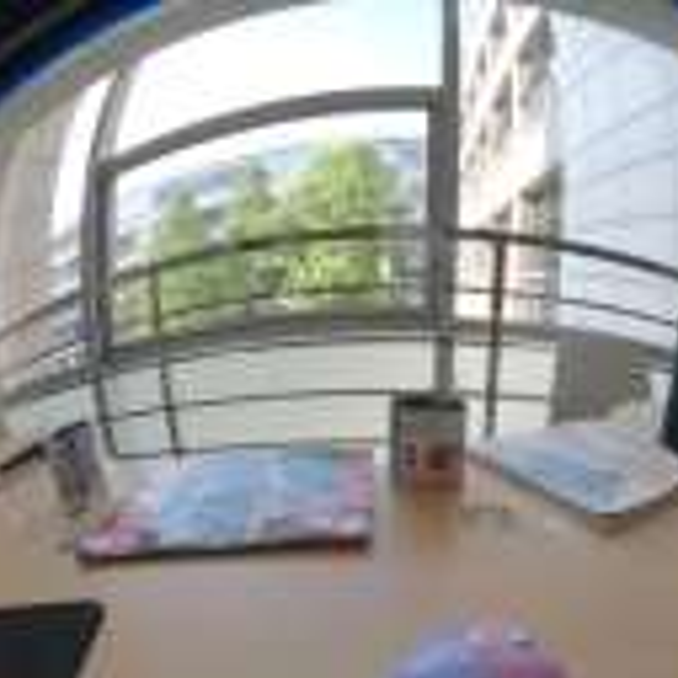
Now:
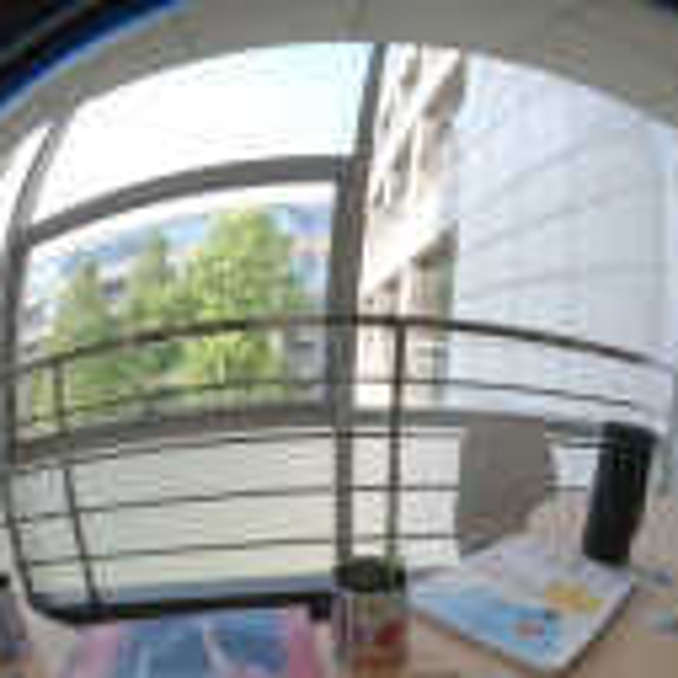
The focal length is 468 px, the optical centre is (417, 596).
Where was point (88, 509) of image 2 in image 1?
[184, 405]
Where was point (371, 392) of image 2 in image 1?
[471, 302]
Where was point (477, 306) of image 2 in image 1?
[584, 238]
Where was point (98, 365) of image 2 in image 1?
[196, 272]
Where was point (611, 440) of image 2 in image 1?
out of view
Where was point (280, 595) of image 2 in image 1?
hidden
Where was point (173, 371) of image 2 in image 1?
[275, 276]
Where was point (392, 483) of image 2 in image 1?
[491, 389]
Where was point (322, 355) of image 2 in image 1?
[424, 266]
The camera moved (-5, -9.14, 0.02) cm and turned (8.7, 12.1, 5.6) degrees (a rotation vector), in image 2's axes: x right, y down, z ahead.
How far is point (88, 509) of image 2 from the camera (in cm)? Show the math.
Match in image 1: (184, 405)
Lens distortion: too large to triangulate
Estimated depth ~ 148.0 cm
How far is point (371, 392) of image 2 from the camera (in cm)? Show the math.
Match in image 1: (471, 302)
Lens distortion: too large to triangulate
Estimated depth ~ 159.5 cm
